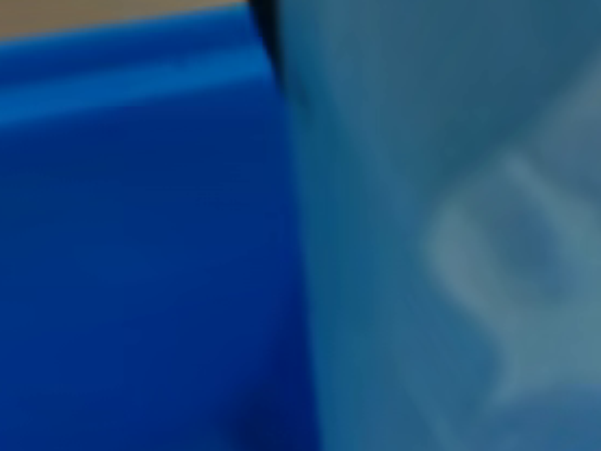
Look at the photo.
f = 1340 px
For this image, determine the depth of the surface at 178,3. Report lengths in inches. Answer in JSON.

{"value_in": 16.1}

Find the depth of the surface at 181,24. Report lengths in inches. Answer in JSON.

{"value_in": 9.2}

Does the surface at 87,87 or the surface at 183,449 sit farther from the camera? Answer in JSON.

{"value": "surface at 183,449"}

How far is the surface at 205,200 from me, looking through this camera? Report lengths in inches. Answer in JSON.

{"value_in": 10.1}

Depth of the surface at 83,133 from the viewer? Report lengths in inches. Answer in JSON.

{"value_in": 9.0}

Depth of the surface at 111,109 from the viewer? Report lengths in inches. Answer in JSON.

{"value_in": 8.9}

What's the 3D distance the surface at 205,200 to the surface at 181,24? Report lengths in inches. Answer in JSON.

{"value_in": 1.5}

